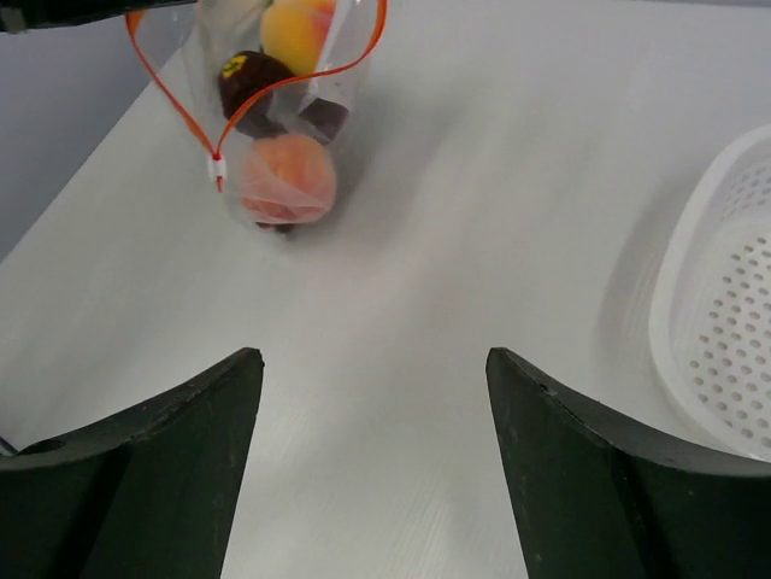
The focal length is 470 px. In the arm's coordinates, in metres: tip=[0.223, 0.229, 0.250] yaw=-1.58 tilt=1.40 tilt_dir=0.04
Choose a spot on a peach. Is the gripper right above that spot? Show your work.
Peach: at (295, 24)
Spot straight below the gripper: (458, 473)
Gap right in the picture ~ -0.081 m
Gap up in the picture ~ 0.299 m
Picture right, in the arm's axes = (cos(yaw), sin(yaw)) = (cos(-1.58), sin(-1.58)) = (-0.009, -1.000)
Picture up, in the arm's axes = (-sin(yaw), cos(yaw)) = (1.000, -0.009)
Move = gap right * picture right + gap up * picture up = -0.081 * (-0.009, -1.000) + 0.299 * (1.000, -0.009) = (0.300, 0.078) m
Goal = tip + move = (0.223, 0.229) + (0.300, 0.078) = (0.523, 0.307) m
Length of the move = sqrt(0.300**2 + 0.078**2) = 0.310 m
Lined up (within 0.02 m)? 0.310 >= 0.02, so no
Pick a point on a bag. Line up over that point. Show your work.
Bag: at (274, 66)
Spot straight below the gripper: (458, 473)
Gap right in the picture ~ -0.103 m
Gap up in the picture ~ 0.276 m
Picture right, in the arm's axes = (cos(yaw), sin(yaw)) = (cos(-1.58), sin(-1.58)) = (-0.009, -1.000)
Picture up, in the arm's axes = (-sin(yaw), cos(yaw)) = (1.000, -0.009)
Move = gap right * picture right + gap up * picture up = -0.103 * (-0.009, -1.000) + 0.276 * (1.000, -0.009) = (0.277, 0.101) m
Goal = tip + move = (0.223, 0.229) + (0.277, 0.101) = (0.500, 0.330) m
Length of the move = sqrt(0.277**2 + 0.101**2) = 0.295 m
Lined up before moving (within 0.02 m)? 0.295 >= 0.02, so no
